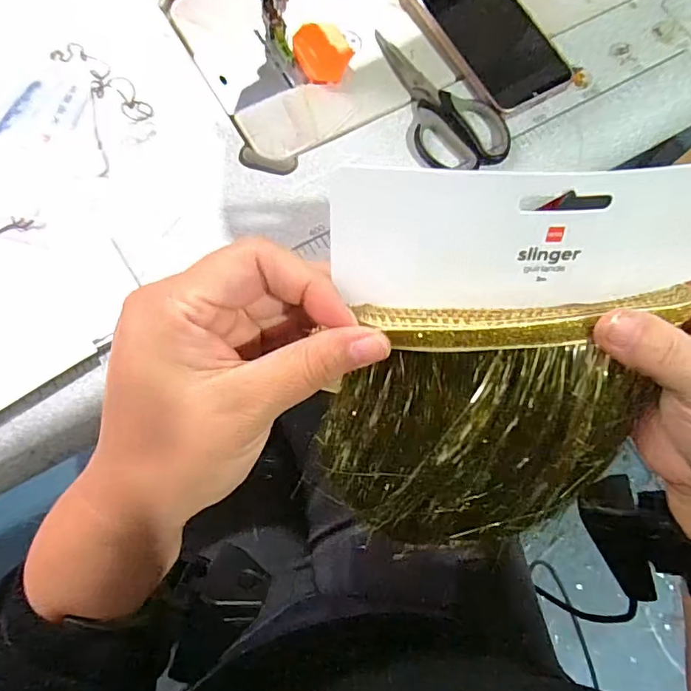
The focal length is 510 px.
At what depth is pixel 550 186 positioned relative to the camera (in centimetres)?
17.6

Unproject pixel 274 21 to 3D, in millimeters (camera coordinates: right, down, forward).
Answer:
(-53, -246, 408)

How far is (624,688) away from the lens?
508 millimetres

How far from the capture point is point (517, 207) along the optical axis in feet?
0.592

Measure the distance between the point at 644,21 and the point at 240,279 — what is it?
464 millimetres

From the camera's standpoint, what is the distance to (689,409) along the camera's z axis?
0.201 metres

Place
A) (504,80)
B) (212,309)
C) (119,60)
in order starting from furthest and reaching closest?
1. (504,80)
2. (119,60)
3. (212,309)

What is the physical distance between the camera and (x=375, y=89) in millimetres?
413

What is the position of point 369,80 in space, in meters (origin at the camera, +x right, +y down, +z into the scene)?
(0.020, -0.208, 0.417)

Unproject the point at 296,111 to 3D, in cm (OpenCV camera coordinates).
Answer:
(-3.7, -17.9, 40.6)

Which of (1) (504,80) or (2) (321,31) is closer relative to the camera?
(2) (321,31)

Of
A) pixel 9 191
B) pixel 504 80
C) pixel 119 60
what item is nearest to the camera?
pixel 9 191

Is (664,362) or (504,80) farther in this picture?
(504,80)

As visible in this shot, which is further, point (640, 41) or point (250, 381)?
point (640, 41)

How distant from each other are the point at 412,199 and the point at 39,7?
40.7cm

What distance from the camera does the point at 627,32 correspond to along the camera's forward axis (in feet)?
1.450

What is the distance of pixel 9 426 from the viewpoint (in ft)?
1.059

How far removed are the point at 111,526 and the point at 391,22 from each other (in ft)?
1.421

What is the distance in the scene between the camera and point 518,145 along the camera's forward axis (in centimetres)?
40.1

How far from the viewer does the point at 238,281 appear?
18.7cm

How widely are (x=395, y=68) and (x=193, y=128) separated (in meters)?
0.165

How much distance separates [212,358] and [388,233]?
3.12 inches

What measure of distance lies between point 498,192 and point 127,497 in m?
0.170
